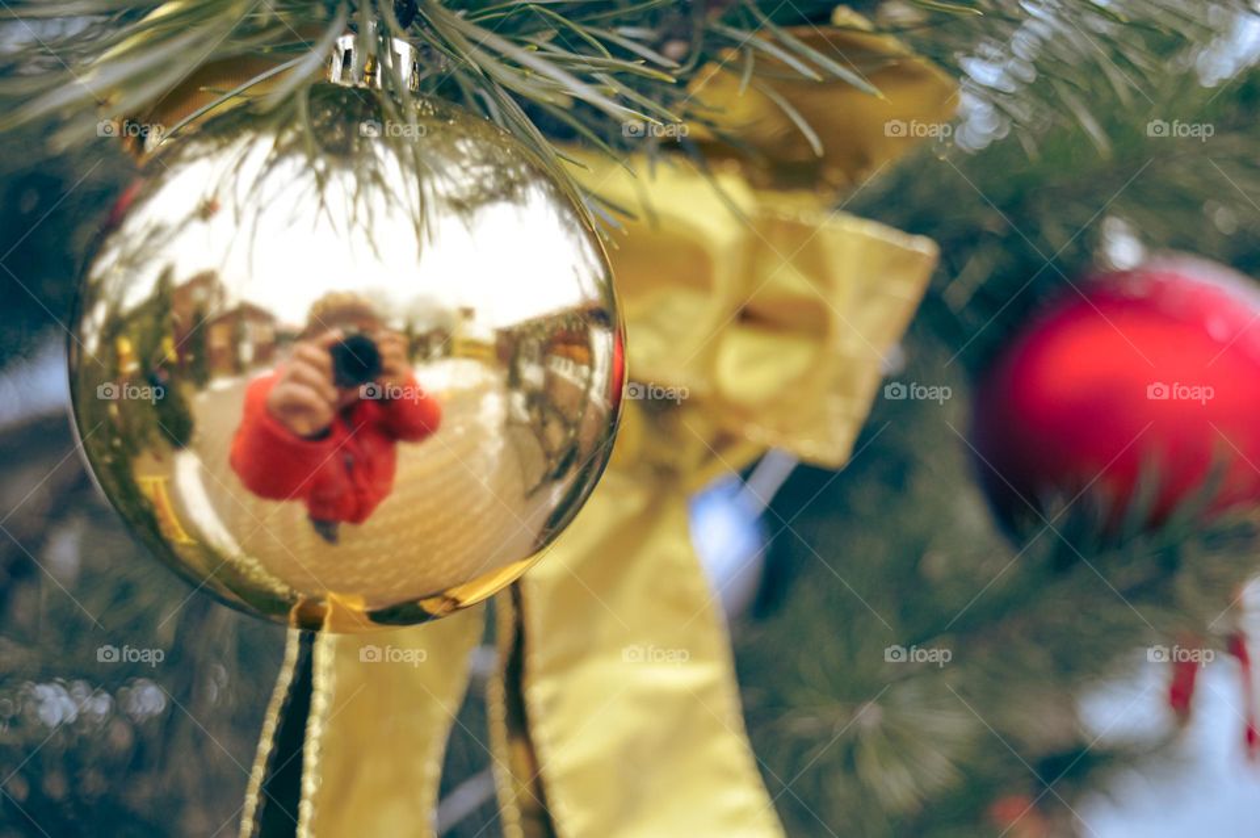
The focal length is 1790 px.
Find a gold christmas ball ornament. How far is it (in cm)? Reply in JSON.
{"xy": [349, 361], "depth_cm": 25.2}
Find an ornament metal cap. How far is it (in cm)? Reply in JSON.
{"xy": [369, 63], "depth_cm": 27.8}
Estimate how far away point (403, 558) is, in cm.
26.3
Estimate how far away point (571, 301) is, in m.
0.27
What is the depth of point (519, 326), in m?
0.26
